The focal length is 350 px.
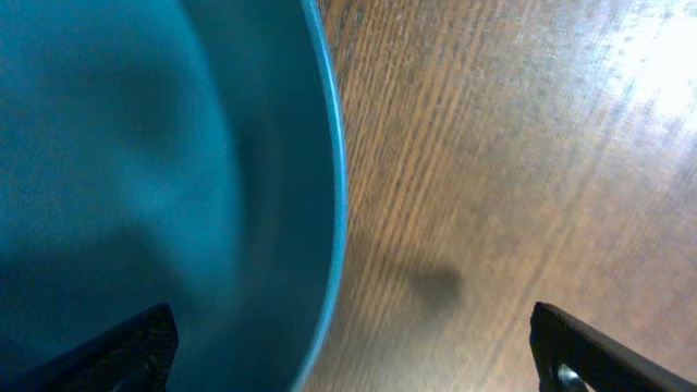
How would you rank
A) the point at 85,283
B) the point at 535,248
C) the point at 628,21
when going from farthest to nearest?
the point at 85,283 > the point at 535,248 > the point at 628,21

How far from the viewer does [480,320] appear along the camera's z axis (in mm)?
124

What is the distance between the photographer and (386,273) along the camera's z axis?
122mm

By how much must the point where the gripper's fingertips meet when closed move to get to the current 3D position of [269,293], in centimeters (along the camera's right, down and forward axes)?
(-2.5, -0.2, 2.3)

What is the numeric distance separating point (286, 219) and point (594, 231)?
0.10 meters

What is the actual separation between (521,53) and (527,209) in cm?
4.6

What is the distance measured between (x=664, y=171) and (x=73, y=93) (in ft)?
0.60

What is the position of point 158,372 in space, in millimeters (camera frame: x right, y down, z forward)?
(-48, 46, 89)

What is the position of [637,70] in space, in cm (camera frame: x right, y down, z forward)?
(7.9, -3.4, 9.5)

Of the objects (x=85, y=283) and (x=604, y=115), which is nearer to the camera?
(x=604, y=115)

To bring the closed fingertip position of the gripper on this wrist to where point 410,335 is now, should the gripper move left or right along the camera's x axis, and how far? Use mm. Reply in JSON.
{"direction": "right", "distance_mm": 24}

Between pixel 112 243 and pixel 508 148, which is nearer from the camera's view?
pixel 508 148

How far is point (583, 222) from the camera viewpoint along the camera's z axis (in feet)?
0.36

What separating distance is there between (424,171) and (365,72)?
0.113 feet

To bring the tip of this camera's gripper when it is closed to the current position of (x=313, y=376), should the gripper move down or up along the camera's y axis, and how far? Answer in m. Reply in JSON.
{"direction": "down", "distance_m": 0.037}

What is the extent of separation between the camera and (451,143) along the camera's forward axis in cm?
10.6

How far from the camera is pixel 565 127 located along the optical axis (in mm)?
101

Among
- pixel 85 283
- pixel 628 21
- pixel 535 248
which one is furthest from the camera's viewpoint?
pixel 85 283

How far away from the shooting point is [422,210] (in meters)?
0.11

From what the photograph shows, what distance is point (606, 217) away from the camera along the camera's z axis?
0.11m

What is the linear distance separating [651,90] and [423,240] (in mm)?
76

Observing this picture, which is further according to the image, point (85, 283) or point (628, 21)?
point (85, 283)

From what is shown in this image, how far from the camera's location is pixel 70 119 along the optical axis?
0.11m

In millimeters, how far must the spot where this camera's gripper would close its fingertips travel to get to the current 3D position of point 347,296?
31

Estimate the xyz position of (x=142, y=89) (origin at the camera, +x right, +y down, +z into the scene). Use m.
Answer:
(-0.063, -0.033, 0.109)

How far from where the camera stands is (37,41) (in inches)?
4.16

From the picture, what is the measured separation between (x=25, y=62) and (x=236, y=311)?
10.3 cm
